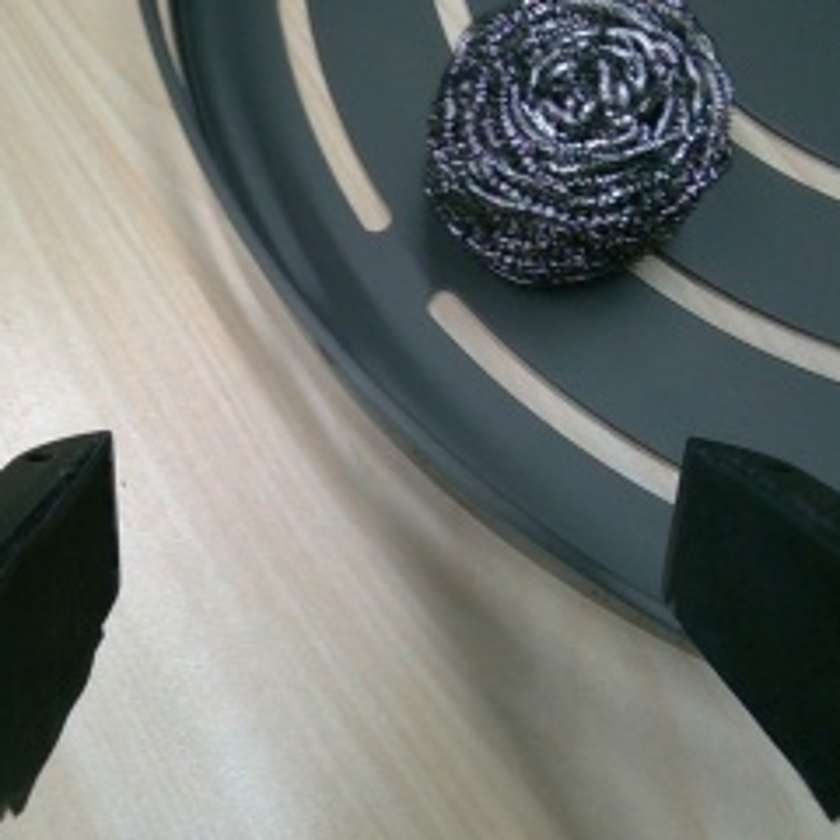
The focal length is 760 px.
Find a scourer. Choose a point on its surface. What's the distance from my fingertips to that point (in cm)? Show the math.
Where the fingertips would meet: at (376, 478), depth ~ 11.2 cm
Scourer: at (582, 134), depth ~ 14.0 cm
Forward = object depth - fingertip depth = 14.0 - 11.2 = 2.8 cm
Right of the fingertips ~ 4.0 cm
Down from the fingertips ~ -6.1 cm
Distance = sqrt(forward**2 + right**2 + down**2) = sqrt(2.8**2 + 4.0**2 + (-6.1)**2) = 7.8 cm
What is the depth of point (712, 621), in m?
0.087
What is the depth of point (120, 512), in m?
0.182
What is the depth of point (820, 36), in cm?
17.7
